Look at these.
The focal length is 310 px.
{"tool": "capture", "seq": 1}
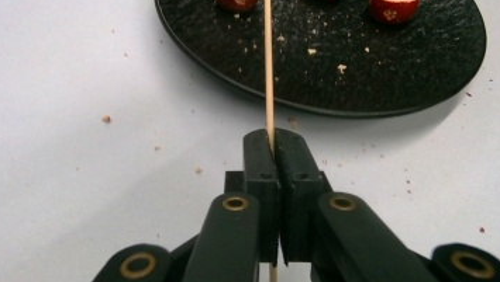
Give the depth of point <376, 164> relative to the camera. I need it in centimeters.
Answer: 15.7 centimeters
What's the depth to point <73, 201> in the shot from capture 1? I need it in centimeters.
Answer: 13.2 centimeters
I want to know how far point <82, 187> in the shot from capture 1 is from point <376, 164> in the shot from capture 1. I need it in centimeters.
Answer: 14.2 centimeters
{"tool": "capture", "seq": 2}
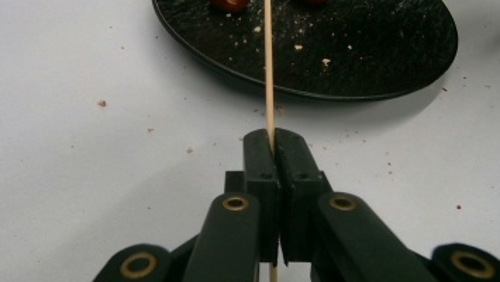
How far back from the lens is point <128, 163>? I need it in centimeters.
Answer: 14.3 centimeters
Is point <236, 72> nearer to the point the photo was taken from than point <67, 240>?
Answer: nope
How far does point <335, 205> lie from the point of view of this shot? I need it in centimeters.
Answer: 7.0 centimeters
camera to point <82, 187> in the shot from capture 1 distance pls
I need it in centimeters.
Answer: 13.5 centimeters
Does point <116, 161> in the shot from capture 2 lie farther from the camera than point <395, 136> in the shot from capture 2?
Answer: nope
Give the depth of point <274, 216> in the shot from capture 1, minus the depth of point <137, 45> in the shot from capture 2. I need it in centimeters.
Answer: -11.3 centimeters
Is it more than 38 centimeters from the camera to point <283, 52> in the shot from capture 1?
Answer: nope
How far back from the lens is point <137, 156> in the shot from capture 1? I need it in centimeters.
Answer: 14.6 centimeters
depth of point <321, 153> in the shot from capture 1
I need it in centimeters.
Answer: 15.8 centimeters
